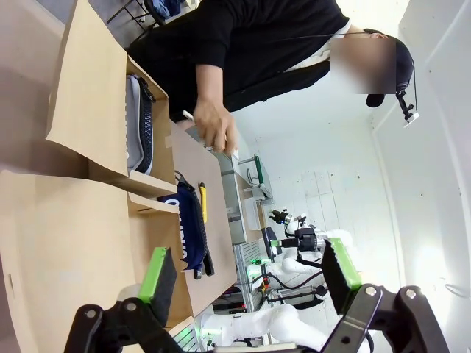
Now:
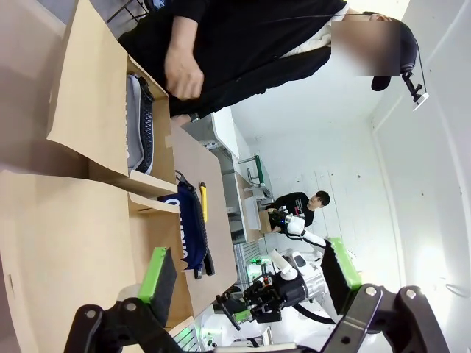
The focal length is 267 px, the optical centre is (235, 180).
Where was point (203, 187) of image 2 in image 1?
[203, 188]
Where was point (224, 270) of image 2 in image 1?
[224, 270]
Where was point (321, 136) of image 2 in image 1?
[321, 136]
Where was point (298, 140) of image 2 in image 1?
[297, 141]
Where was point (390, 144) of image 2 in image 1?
[389, 144]
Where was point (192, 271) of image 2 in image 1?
[192, 271]
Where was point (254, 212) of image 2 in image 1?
[253, 213]
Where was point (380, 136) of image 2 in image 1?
[380, 136]
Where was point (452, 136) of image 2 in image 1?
[452, 136]
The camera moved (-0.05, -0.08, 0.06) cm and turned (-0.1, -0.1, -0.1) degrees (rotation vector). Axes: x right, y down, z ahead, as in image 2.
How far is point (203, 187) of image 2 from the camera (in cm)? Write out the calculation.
Match in image 1: (203, 188)
Lens distortion: small
With the camera's turn undone = (203, 188) rotated by (0.1, 0.1, 0.1) degrees = (203, 187)
Shift in x = 203 − 203 = 0 px, too small to triangulate
Depth ≈ 96.3 cm
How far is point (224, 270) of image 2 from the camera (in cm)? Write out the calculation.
Match in image 1: (224, 270)
Lens distortion: small
With the camera's turn undone = (224, 270) rotated by (0.1, 0.1, 0.1) degrees = (224, 269)
Shift in y = 269 − 270 = -1 px, too small to triangulate
Depth ≈ 103.0 cm
